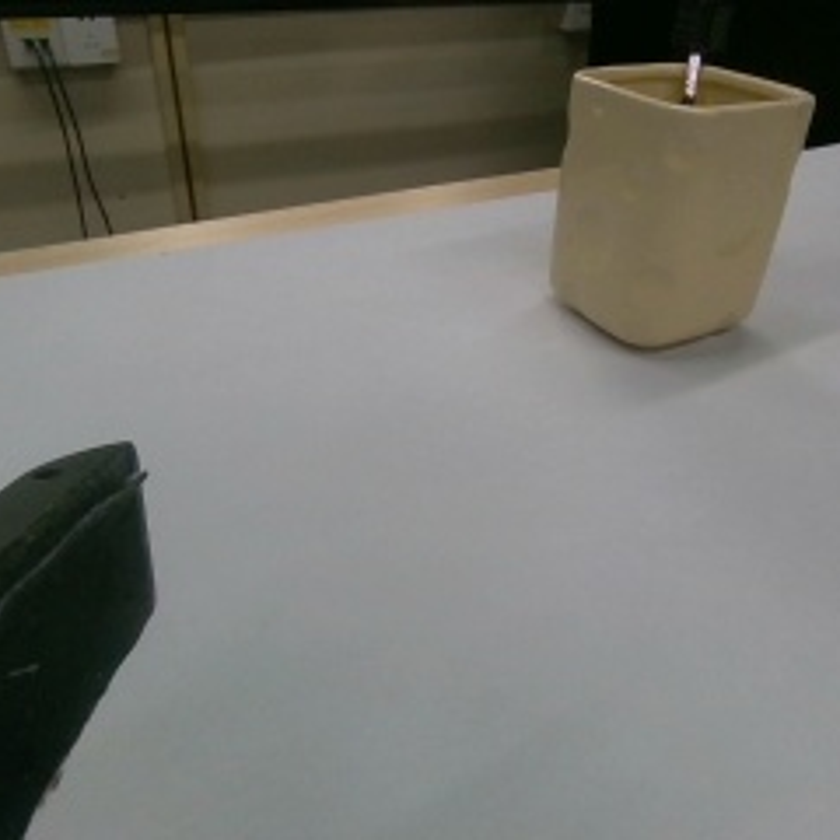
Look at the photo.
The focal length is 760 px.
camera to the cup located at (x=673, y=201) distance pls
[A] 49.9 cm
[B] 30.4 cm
B
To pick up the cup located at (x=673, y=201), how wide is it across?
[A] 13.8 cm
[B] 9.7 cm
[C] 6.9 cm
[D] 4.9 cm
B
